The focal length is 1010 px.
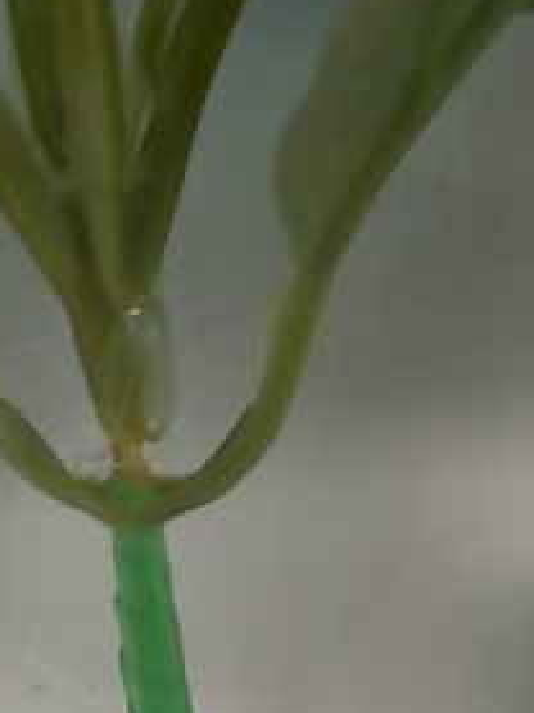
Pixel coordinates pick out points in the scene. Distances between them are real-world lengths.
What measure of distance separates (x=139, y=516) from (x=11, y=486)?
12mm

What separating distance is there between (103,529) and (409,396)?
3.1 cm

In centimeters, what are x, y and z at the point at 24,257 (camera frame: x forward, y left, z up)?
(8.7, 2.1, 0.8)

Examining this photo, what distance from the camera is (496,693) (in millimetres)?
101

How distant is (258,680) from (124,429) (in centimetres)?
2.8

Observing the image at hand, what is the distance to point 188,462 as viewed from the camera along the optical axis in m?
0.093

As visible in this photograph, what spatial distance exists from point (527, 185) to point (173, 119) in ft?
0.106

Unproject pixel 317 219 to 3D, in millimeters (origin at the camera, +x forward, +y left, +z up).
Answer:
(93, -4, 12)

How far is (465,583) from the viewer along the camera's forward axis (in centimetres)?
9.9

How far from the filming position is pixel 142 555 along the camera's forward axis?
93 mm

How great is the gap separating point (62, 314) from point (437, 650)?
4.9 cm

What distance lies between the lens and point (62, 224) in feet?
0.284

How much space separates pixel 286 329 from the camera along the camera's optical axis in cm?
9.4

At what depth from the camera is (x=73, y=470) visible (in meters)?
0.091

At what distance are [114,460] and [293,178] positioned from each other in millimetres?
29

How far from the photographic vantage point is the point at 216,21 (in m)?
0.089

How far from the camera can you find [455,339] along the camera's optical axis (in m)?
0.097

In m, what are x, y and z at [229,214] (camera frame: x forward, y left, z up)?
(0.092, 0.003, 0.012)
